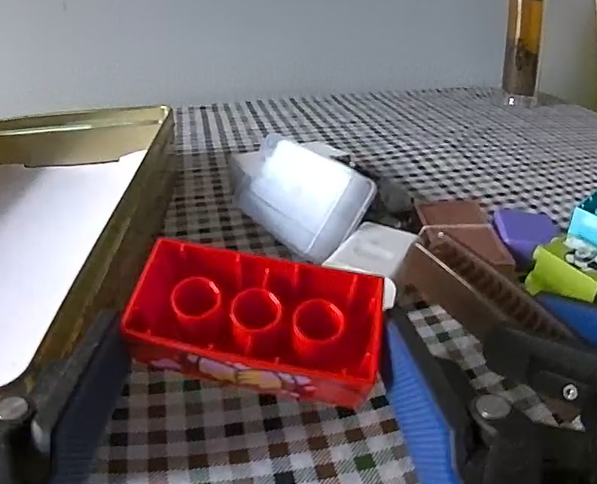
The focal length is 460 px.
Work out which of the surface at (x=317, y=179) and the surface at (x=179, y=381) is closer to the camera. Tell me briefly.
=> Looks like the surface at (x=179, y=381).
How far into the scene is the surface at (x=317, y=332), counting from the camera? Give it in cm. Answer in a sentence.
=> The surface at (x=317, y=332) sits about 11.5 cm away.
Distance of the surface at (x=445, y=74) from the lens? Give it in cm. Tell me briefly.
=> Estimated at 61.3 cm.
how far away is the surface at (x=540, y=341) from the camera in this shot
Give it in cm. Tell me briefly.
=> Close to 12.9 cm.
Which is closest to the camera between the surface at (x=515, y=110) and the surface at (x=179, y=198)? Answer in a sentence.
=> That's the surface at (x=179, y=198).
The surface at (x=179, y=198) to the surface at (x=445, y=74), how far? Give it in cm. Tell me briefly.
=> Just about 47.8 cm.
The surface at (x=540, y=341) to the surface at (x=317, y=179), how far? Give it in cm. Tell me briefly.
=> 14.3 cm
